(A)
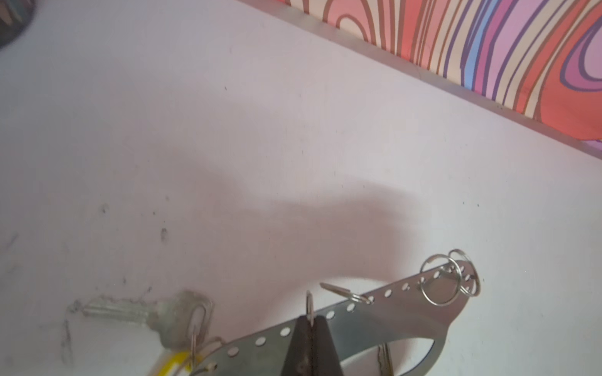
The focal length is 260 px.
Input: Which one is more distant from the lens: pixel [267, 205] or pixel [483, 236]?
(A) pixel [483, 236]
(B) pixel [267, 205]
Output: A
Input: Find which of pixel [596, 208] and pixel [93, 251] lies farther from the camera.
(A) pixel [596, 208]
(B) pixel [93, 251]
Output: A
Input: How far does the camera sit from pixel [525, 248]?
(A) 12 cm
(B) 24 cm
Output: B
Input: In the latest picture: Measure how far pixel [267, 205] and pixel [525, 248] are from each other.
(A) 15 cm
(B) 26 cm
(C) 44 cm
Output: B
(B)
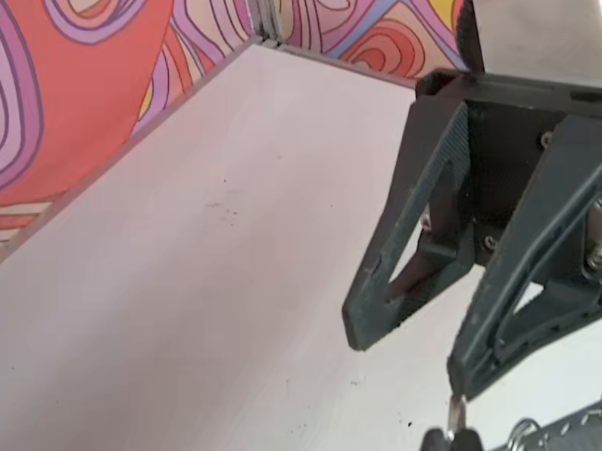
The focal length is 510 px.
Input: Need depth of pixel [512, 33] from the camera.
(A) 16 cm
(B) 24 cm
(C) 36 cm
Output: A
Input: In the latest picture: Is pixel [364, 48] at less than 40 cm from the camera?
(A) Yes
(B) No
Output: B
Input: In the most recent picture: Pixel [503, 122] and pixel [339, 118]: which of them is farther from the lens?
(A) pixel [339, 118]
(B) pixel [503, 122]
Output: A
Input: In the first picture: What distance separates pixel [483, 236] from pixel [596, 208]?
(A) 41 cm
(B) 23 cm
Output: B
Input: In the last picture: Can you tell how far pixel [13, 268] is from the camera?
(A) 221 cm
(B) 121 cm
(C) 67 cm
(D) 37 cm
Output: C
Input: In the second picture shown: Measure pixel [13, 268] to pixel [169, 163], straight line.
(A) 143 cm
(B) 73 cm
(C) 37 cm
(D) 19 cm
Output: D
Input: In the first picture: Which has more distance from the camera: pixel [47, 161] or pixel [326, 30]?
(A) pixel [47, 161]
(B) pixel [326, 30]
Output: B
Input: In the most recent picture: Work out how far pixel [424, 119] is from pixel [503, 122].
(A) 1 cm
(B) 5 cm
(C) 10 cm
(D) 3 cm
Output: D
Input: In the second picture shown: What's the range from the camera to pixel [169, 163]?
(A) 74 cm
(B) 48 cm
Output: A
